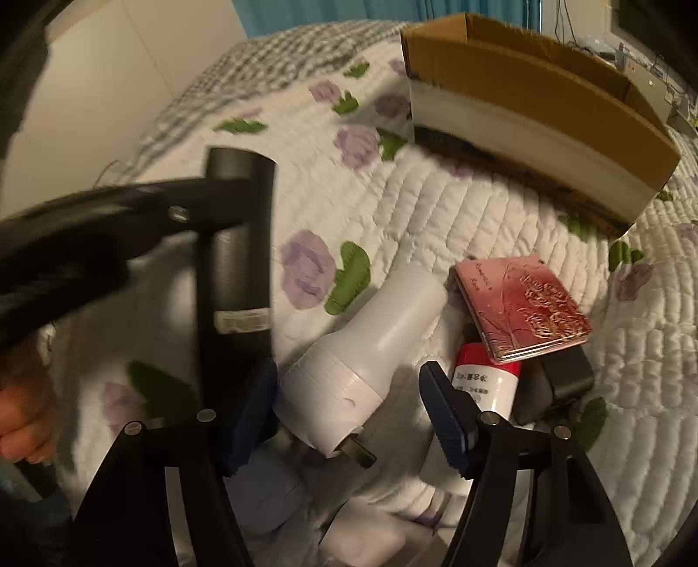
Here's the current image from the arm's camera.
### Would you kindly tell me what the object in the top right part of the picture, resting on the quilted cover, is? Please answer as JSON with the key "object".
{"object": "open cardboard box"}

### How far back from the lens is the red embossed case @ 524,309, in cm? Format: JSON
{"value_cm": 11.3}

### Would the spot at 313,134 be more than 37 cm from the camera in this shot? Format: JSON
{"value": false}

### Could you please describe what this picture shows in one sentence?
A gripper with dark jaws is held over a white quilted cover with purple flowers and green leaves, on which lie various small items, including a white object with a rounded body and a narrower neck, a shiny red case with raised lettering, and an open cardboard box.

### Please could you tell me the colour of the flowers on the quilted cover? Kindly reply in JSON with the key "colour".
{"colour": "purple"}

